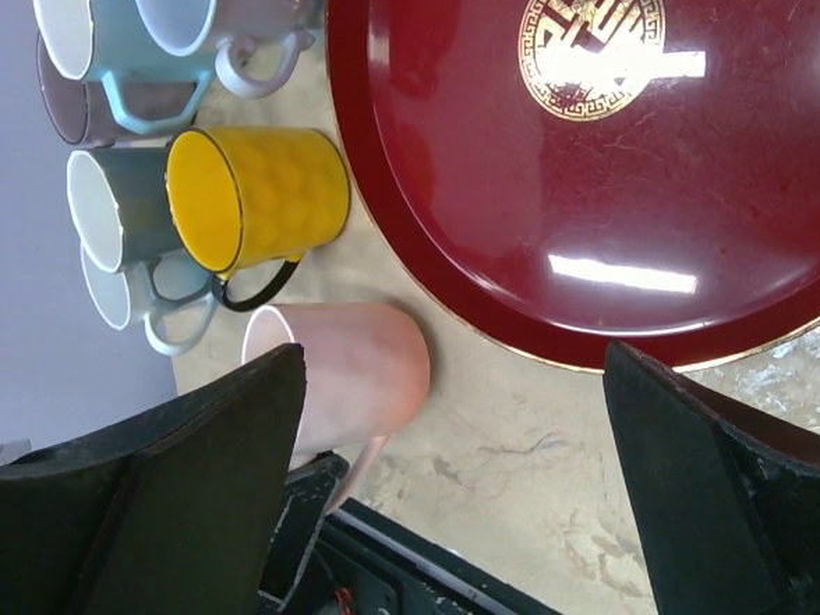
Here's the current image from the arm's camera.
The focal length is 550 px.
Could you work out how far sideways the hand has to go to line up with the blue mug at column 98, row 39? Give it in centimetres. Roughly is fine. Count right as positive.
-20
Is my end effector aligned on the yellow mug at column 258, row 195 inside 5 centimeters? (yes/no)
No
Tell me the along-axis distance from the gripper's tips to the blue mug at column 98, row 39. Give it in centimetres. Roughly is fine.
22
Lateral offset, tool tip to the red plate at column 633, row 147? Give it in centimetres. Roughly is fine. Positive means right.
+8
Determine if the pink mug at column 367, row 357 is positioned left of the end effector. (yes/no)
Yes
